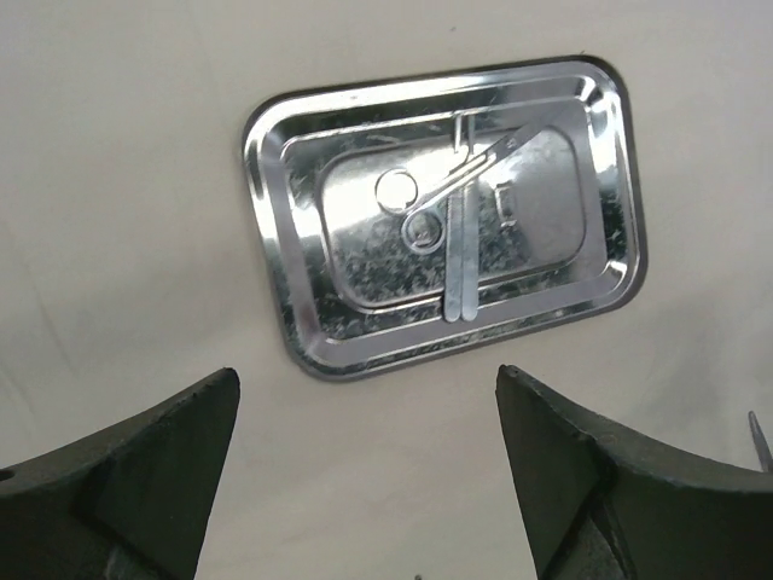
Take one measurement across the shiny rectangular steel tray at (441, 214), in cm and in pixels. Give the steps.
Real size ≈ 16.3 cm
Opposite edges: (427, 78), (471, 345)
Size in pixels = √((471 - 427)² + (345 - 78)²) = 271 px
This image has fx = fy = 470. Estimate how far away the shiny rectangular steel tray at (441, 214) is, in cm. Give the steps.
Depth = focal length × real size / size in pixels = 470 × 16.3 / 271 = 28.3 cm
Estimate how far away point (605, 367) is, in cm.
32.4
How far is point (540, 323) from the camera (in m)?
0.308
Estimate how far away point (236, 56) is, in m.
0.250
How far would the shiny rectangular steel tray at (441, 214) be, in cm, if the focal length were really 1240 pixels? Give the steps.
Depth = focal length × real size / size in pixels = 1240 × 16.3 / 271 = 74.6 cm
